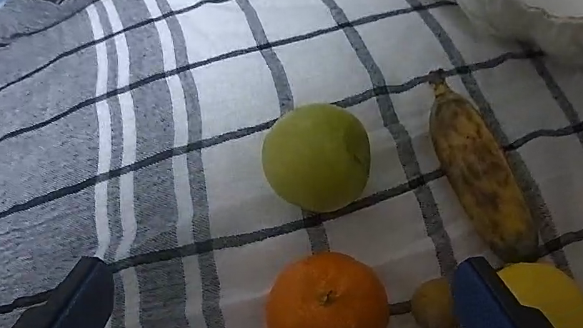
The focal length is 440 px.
From the image, the width of the green apple located at (316, 151) is estimated at 4.7 cm.
The banana located at (471, 158) is at a depth of 18.6 cm.
Between the orange located at (329, 313) and the green apple located at (316, 151), the lens is nearest to the orange.
Measured from the camera, the closer of the checked cloth located at (126, 96) and the lemon located at (539, 286) is the lemon.
